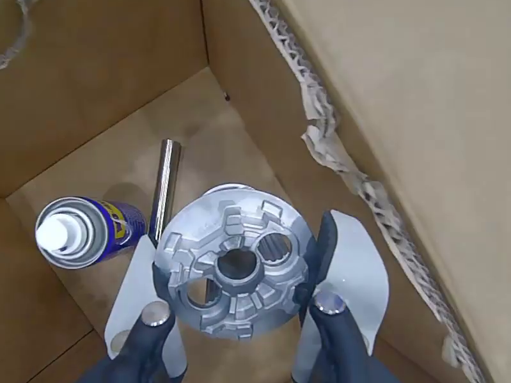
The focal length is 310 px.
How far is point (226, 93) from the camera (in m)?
0.277
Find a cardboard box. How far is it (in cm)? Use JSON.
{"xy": [478, 39], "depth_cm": 11.6}
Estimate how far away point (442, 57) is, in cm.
11.9
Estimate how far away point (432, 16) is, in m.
0.117
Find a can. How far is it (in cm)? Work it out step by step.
Location: (77, 232)
Opposite edges: (90, 198), (90, 265)
Span in the image = 265 - 198 = 67 px
True span ≈ 4.0 cm
Distance = focal length * true span / span in the image = 310 * 4.0 / 67 = 18.5 cm
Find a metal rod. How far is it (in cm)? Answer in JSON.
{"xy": [171, 150], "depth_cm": 26.8}
